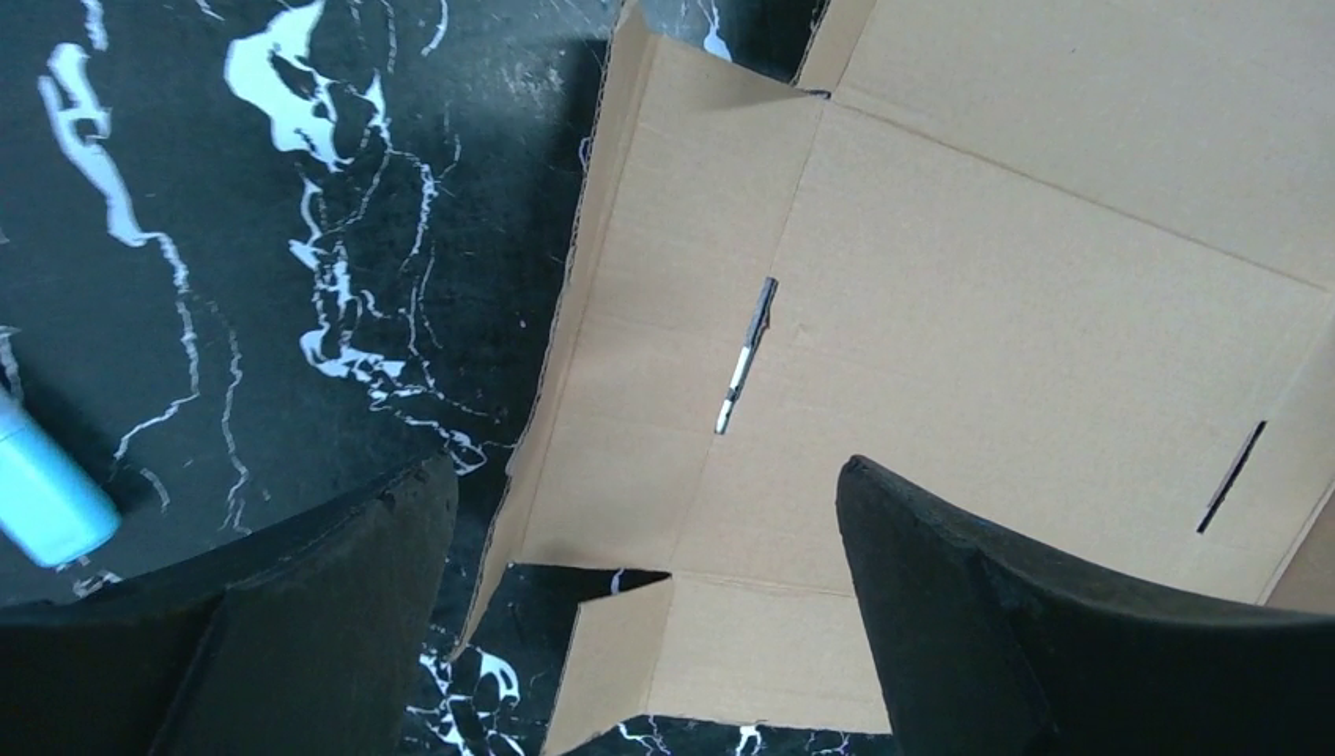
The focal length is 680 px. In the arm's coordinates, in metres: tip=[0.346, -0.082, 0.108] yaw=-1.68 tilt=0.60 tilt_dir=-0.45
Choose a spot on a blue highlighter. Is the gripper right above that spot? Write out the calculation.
Blue highlighter: at (57, 512)
Going straight down, the gripper lands at: (588, 355)
Gap right in the image ≈ -0.160 m
Gap up in the image ≈ -0.036 m
Image right, in the arm's axes = (cos(yaw), sin(yaw)) = (cos(-1.68), sin(-1.68)) = (-0.109, -0.994)
Image up, in the arm's axes = (-sin(yaw), cos(yaw)) = (0.994, -0.109)
Move = gap right × image right + gap up × image up = -0.160 × (-0.109, -0.994) + (-0.036) × (0.994, -0.109) = (-0.018, 0.163) m
New position = tip + move = (0.346, -0.082) + (-0.018, 0.163) = (0.328, 0.081) m
Length of the move = √((-0.018)² + 0.163²) = 0.164 m
Lined up (within 0.02 m)? 0.164 ≥ 0.02, so no
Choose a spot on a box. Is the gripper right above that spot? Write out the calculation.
Box: at (1031, 216)
Going straight down, the gripper lands at: (588, 355)
Gap right in the image ≈ 0.167 m
Gap up in the image ≈ 0.045 m
Image right, in the arm's axes = (cos(yaw), sin(yaw)) = (cos(-1.68), sin(-1.68)) = (-0.109, -0.994)
Image up, in the arm's axes = (-sin(yaw), cos(yaw)) = (0.994, -0.109)
Move = gap right × image right + gap up × image up = 0.167 × (-0.109, -0.994) + 0.045 × (0.994, -0.109) = (0.027, -0.171) m
New position = tip + move = (0.346, -0.082) + (0.027, -0.171) = (0.373, -0.253) m
Length of the move = √(0.027² + (-0.171)²) = 0.173 m
Lined up (within 0.02 m)? 0.173 ≥ 0.02, so no
